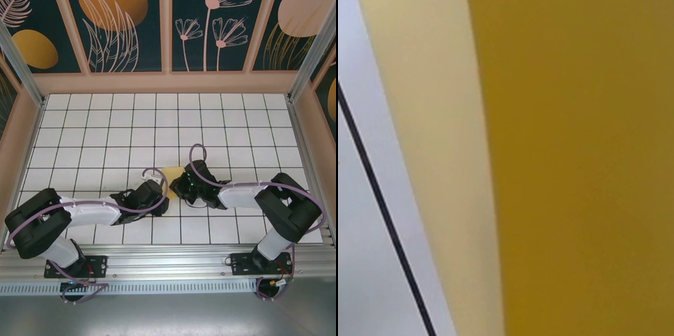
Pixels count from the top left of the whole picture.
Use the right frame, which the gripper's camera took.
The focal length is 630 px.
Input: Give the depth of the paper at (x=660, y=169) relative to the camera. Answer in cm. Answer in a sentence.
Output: It's roughly 9.3 cm from the lens.
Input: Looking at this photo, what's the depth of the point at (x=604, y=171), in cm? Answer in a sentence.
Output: I'd estimate 10.1 cm.
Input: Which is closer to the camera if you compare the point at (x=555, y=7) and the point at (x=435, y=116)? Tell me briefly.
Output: Should be the point at (x=555, y=7).
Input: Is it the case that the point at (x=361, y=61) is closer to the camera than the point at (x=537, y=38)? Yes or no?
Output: no
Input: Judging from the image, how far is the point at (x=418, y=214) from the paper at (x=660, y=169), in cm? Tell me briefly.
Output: About 7.2 cm.
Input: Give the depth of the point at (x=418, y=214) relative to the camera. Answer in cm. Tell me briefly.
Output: 14.9 cm or so.
